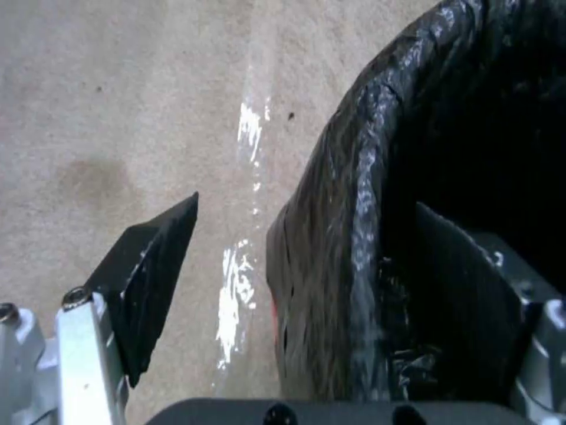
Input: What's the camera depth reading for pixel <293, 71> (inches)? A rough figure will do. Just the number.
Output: 19
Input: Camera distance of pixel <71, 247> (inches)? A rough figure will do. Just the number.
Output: 13
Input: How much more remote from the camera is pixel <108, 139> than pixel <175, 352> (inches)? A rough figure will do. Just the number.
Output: 2
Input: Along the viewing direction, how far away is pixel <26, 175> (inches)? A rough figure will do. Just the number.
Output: 14
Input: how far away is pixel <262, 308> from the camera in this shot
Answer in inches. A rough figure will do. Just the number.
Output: 14
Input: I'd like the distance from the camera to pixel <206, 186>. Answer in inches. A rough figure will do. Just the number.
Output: 15
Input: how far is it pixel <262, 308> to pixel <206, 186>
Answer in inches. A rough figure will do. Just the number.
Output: 6
